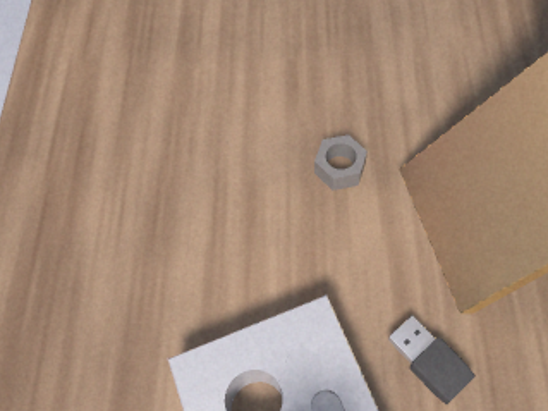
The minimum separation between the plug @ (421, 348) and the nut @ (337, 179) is 6.0 cm.
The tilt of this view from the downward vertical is 28°.
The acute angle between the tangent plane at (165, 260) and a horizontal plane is 0°.
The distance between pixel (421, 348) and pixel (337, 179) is 7.4 cm.
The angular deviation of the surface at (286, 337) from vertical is 90°.
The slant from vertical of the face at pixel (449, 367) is 89°.
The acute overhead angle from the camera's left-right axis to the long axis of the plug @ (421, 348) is 50°.
